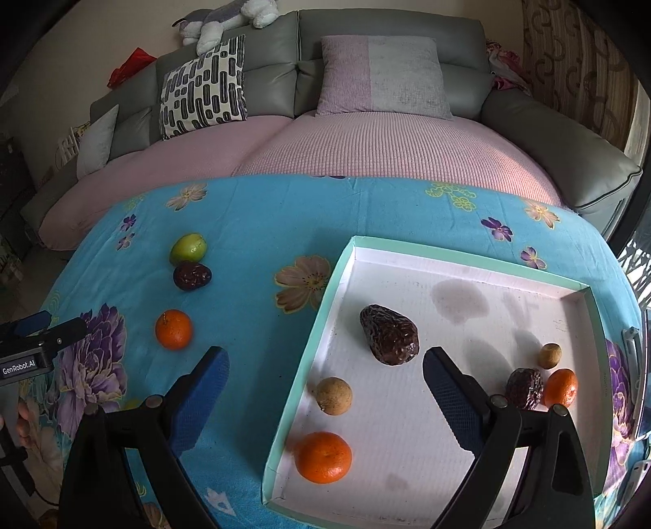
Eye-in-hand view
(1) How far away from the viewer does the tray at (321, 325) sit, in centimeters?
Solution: 18.4 centimeters
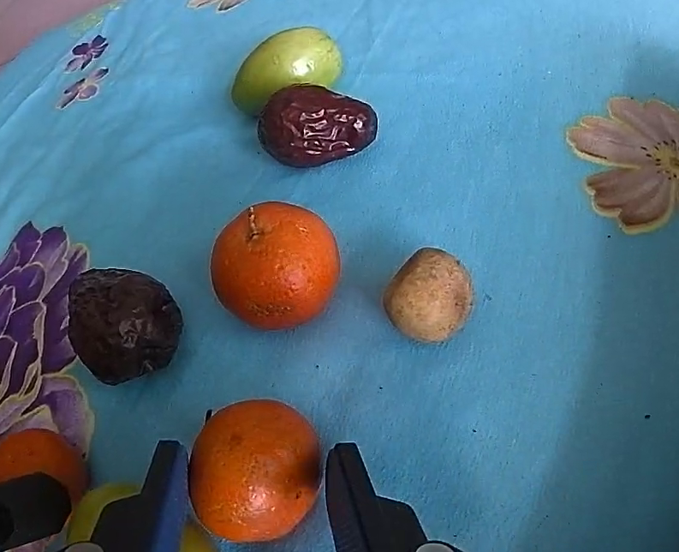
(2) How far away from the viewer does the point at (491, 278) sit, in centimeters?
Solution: 15.1 centimeters
